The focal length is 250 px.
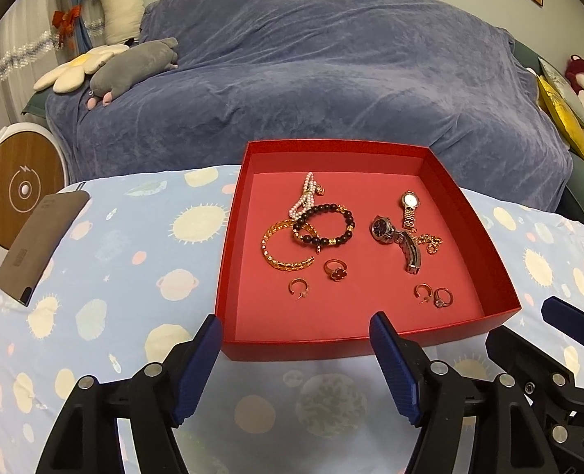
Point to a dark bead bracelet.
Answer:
(324, 225)

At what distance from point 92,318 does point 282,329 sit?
19.4 centimetres

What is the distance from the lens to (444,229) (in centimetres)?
25.9

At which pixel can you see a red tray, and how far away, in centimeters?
(496, 261), 17.5 centimeters

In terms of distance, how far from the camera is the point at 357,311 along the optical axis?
0.201 metres

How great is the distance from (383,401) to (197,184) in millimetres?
319

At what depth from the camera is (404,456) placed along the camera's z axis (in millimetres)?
118

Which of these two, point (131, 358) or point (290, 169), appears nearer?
point (131, 358)

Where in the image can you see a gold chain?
(430,241)

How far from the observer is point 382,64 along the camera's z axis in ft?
2.555

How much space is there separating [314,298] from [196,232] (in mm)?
143

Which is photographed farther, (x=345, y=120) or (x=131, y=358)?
(x=345, y=120)

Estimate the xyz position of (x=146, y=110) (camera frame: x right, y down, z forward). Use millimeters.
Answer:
(-474, -421, 659)

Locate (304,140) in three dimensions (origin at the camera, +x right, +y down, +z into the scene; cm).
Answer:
(1.4, -11.8, 29.4)

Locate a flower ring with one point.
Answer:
(333, 269)

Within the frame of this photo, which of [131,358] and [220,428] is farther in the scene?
[131,358]

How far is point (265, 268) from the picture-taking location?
231 mm

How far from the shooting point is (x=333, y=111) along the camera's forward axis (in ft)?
2.105

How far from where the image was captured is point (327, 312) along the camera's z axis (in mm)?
201

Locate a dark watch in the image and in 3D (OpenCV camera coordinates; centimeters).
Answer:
(398,241), at (10.9, 0.3, 24.6)

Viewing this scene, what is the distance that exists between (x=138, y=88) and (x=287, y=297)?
98.3 cm

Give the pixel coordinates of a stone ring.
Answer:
(443,296)

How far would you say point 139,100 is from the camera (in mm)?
663
